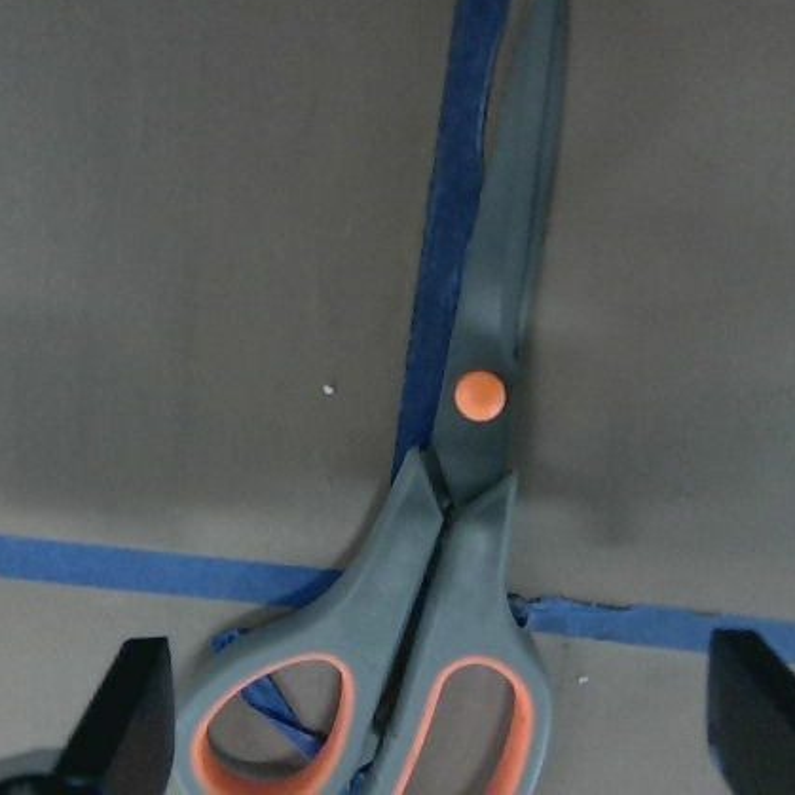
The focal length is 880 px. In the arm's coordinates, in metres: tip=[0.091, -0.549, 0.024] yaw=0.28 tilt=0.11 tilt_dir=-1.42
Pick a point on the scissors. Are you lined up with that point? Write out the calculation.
Scissors: pixel (418, 613)
Where the gripper would land: (425, 583)
Error right in the picture ≈ -0.001 m
Error up in the picture ≈ -0.008 m
Picture right, in the arm's axes = (cos(yaw), sin(yaw)) = (cos(0.28), sin(0.28)) = (0.961, 0.276)
Picture up, in the arm's axes = (-sin(yaw), cos(yaw)) = (-0.276, 0.961)
Move = error right × picture right + error up × picture up = -0.001 × (0.961, 0.276) + (-0.008) × (-0.276, 0.961) = (0.001, -0.008) m
Goal = tip + move = (0.091, -0.549) + (0.001, -0.008) = (0.092, -0.557) m
Distance to move = √(0.001² + (-0.008)²) = 0.008 m
Lined up (within 0.02 m)? 0.008 < 0.02, so yes
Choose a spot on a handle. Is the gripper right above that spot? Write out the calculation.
Handle: pixel (467, 628)
Where the gripper would land: (425, 583)
Error right in the picture ≈ 0.010 m
Error up in the picture ≈ -0.010 m
Picture right, in the arm's axes = (cos(yaw), sin(yaw)) = (cos(0.28), sin(0.28)) = (0.961, 0.276)
Picture up, in the arm's axes = (-sin(yaw), cos(yaw)) = (-0.276, 0.961)
Move = error right × picture right + error up × picture up = 0.010 × (0.961, 0.276) + (-0.010) × (-0.276, 0.961) = (0.012, -0.007) m
Goal = tip + move = (0.091, -0.549) + (0.012, -0.007) = (0.103, -0.556) m
Distance to move = √(0.012² + (-0.007)²) = 0.014 m
Lined up (within 0.02 m)? 0.014 < 0.02, so yes
